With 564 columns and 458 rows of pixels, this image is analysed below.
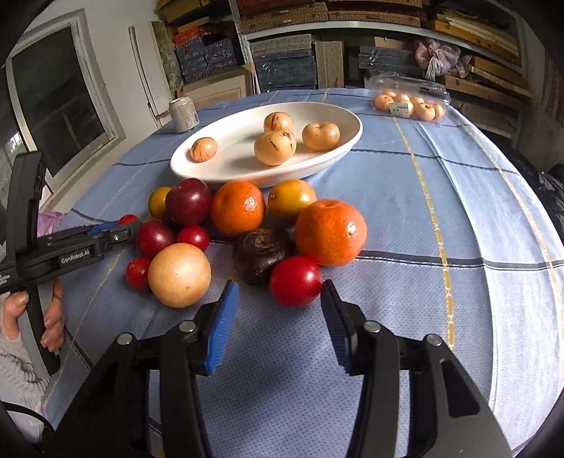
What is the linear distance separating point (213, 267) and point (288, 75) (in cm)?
139.4

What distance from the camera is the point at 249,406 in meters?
0.092

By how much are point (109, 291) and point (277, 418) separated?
19.5 cm

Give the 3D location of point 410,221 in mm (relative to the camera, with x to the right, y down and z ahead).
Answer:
(112, -9, 161)

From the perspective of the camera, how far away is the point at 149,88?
109.5 centimetres

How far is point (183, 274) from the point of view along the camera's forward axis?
0.413 ft

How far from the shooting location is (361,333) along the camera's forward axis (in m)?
0.072

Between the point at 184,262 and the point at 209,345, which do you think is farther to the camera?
the point at 184,262

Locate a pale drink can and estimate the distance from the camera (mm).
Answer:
[184,115], 438 mm

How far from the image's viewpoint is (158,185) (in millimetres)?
291

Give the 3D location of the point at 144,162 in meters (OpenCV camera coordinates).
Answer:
(-0.290, -0.151, 0.388)

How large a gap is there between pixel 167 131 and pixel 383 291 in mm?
638

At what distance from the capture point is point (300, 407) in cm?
8.9

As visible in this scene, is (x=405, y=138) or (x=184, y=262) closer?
(x=184, y=262)

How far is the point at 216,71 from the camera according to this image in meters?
1.217

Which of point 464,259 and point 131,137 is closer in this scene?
point 464,259

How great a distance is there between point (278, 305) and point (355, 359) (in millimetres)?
80

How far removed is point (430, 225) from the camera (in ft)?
0.502

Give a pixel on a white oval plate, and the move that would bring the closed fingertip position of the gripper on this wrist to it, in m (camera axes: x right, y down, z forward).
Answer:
(219, 169), offset (-0.076, -0.115, 0.130)
